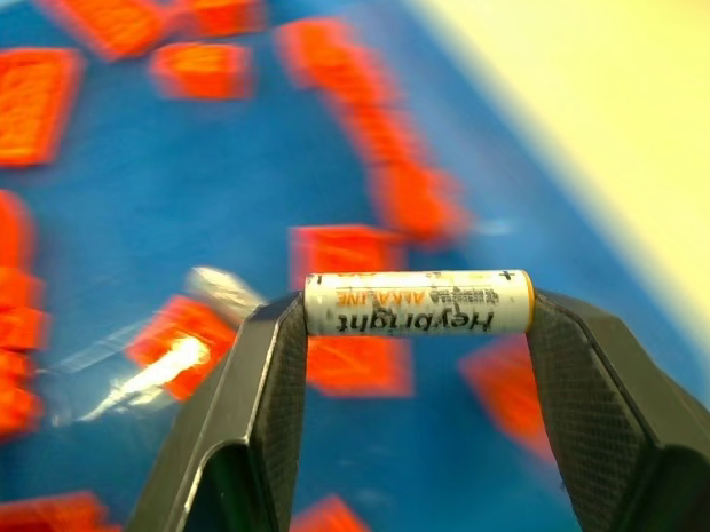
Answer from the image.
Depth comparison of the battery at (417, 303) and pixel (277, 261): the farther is pixel (277, 261).
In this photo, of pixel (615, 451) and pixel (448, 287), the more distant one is pixel (448, 287).
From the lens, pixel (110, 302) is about 17.1 centimetres away.
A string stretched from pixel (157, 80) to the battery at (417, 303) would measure 18.8 centimetres.
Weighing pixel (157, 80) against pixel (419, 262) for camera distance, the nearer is pixel (419, 262).
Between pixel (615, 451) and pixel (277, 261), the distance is 13.3 centimetres.
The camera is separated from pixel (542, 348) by 8.9 centimetres.
